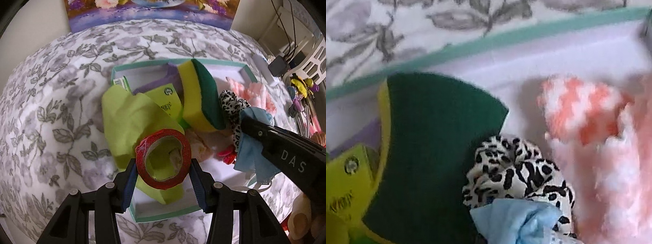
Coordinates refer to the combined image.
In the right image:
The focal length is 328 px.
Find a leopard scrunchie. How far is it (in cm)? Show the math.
Location: (515, 171)
Edge pixels: (470, 167), (574, 194)
Apparent size = √((574 − 470)² + (194 − 167)²) = 107 px
Physical size ≈ 5.1 cm
Distance from the camera = focal length × physical size / apparent size = 328 × 5.1 / 107 = 15.6 cm
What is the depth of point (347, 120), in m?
0.24
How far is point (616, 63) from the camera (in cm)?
22.8
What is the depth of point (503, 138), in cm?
16.8
